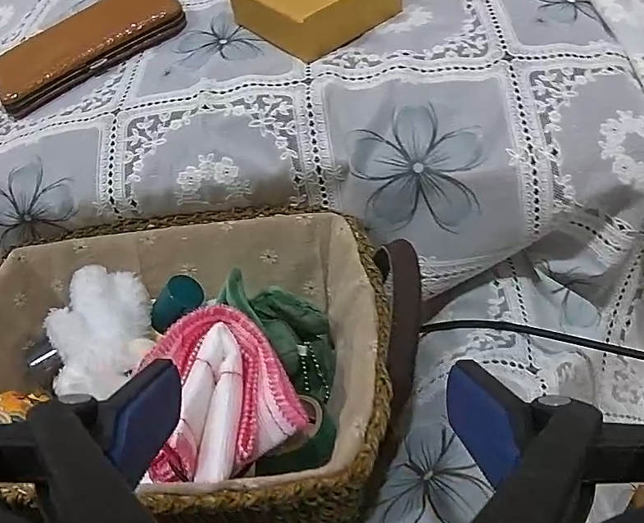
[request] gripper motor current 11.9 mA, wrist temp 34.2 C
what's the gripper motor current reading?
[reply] 11.9 mA
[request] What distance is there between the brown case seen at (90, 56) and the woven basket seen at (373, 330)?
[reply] My estimate is 28.0 centimeters.
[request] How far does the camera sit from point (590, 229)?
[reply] Close to 32.8 centimeters.
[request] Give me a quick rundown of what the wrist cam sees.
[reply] A fabric-lined basket holding a fluffy white item, a folded pink-and-white cloth and some green items sits on a grey and white floral cloth. A shiny brown case and a yellow-gold box lie behind it, and a black cable runs off to the right. Two dark gripper fingers with blue pads reach in from the bottom.
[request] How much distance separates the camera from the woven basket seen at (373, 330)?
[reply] I'd say 27.5 centimeters.
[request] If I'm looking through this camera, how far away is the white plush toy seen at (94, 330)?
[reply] Close to 29.9 centimeters.
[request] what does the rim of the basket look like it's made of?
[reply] It looks like woven natural plant fibre, something like seagrass or straw.
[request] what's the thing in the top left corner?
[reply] It's a shiny brown case, like a long wallet or clutch, with a dark edge.
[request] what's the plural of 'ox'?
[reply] oxen
